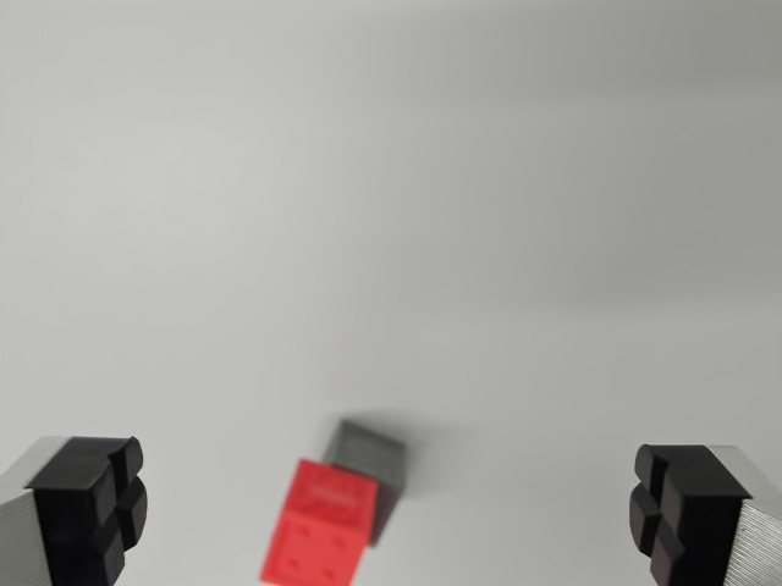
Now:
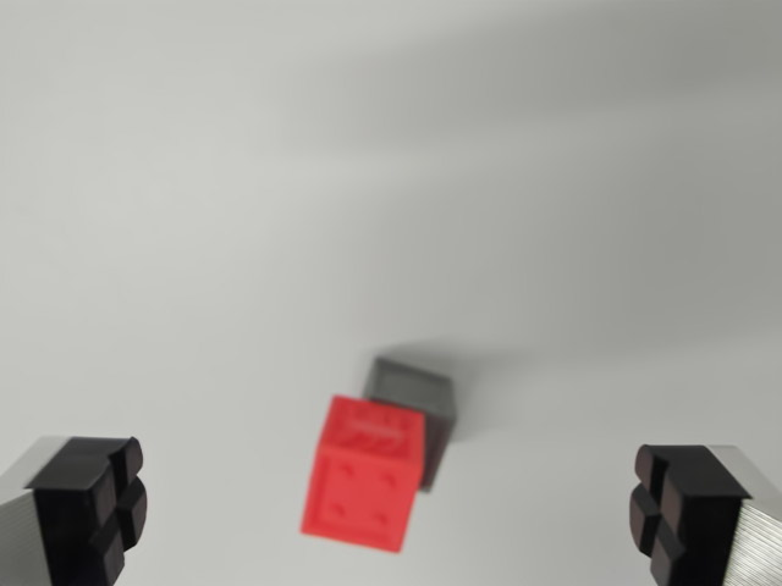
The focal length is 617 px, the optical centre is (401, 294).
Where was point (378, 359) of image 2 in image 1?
[342, 422]
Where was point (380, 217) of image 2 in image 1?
[356, 303]
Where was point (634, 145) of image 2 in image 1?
[579, 268]
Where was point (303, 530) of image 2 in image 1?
[261, 578]
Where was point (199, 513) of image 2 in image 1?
[168, 539]
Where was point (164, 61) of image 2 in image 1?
[180, 155]
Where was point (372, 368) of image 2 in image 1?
[336, 430]
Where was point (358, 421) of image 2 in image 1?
[319, 487]
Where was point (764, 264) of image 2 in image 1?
[681, 376]
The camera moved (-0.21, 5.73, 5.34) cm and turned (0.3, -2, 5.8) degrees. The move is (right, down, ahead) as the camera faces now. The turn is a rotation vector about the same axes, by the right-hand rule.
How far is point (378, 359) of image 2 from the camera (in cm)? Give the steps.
Same point in image 1: (342, 422)
Lens distortion: small
Without the rotation = (342, 422) rotated by (-0.3, 2, -5.8) degrees = (377, 429)
Disparity in y = 429 − 359 = 70 px
Pixels from centre = 429 − 294 = 135 px
Depth = (focal length × move down − pixels from centre × move ahead) ÷ disparity = (617 × 5.73 − 135 × 5.34) ÷ 70 = (3535.41 − 720.9) ÷ 70 = 2814.51 ÷ 70 = 40.2 cm
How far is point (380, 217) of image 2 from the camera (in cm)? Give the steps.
Same point in image 1: (356, 303)
Lens distortion: small
Without the rotation = (356, 303) rotated by (-0.3, 2, -5.8) degrees = (379, 310)
Disparity in y = 310 − 217 = 93 px
Pixels from centre = 310 − 294 = 16 px
Depth = (focal length × move down − pixels from centre × move ahead) ÷ disparity = (617 × 5.73 − 16 × 5.34) ÷ 93 = (3535.41 − 85.44) ÷ 93 = 3449.97 ÷ 93 = 37.1 cm
